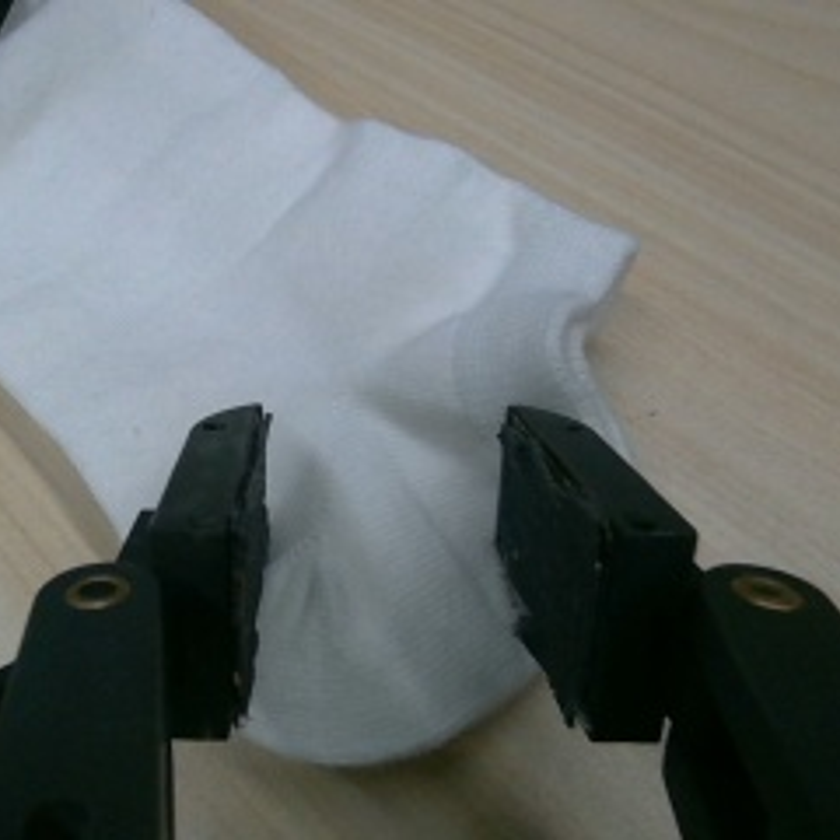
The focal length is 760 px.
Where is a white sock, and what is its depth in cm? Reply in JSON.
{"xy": [187, 250], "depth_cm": 13.2}
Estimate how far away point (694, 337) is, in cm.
12.9
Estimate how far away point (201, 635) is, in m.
0.070
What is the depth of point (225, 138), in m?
0.146
